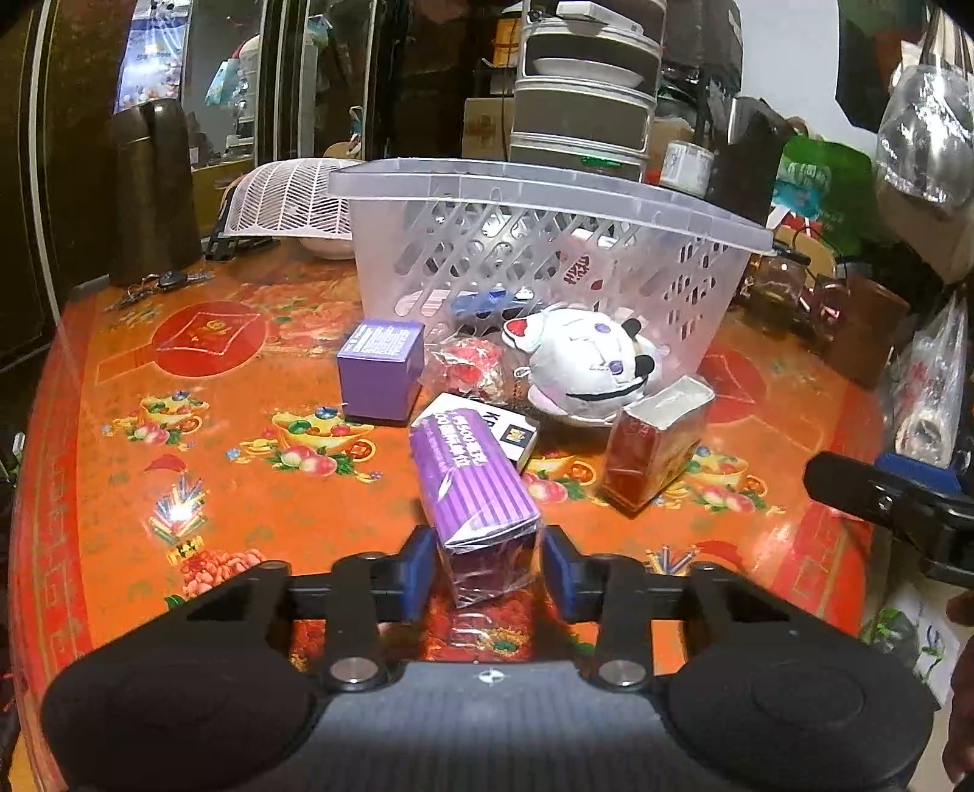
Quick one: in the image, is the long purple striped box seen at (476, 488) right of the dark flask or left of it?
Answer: right
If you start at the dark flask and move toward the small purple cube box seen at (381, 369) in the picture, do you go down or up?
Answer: down
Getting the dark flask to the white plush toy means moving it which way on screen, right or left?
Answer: right
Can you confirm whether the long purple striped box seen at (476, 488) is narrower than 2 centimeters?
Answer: no
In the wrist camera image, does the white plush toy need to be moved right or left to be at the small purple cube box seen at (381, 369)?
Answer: left
